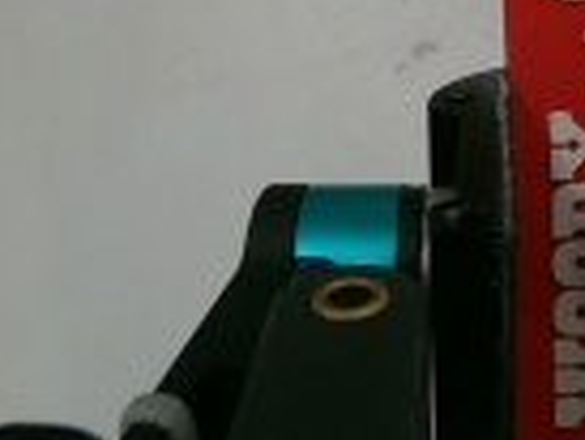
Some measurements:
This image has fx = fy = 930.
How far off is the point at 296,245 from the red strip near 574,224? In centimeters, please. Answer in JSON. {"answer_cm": 3.3}
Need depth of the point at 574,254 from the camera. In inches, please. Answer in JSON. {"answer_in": 3.9}
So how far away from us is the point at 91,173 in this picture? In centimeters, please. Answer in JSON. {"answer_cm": 31.2}
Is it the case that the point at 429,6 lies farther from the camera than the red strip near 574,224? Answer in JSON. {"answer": true}
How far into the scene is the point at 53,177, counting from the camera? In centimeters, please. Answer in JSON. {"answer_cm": 31.8}
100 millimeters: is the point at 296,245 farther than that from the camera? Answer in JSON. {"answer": false}
